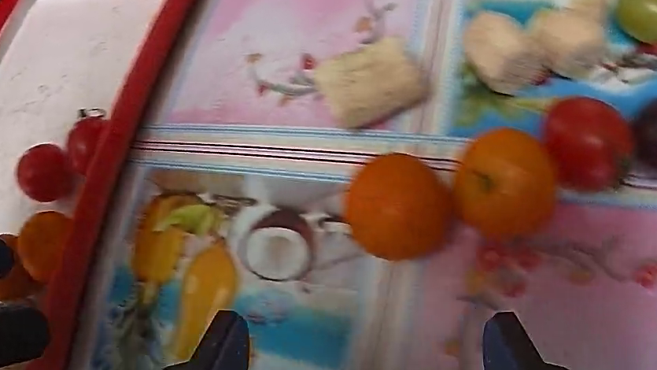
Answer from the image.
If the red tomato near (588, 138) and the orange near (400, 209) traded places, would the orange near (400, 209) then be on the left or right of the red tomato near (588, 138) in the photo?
Right.
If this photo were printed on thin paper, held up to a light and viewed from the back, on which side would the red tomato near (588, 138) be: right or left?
Left.
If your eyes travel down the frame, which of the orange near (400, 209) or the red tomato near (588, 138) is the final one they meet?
The orange.
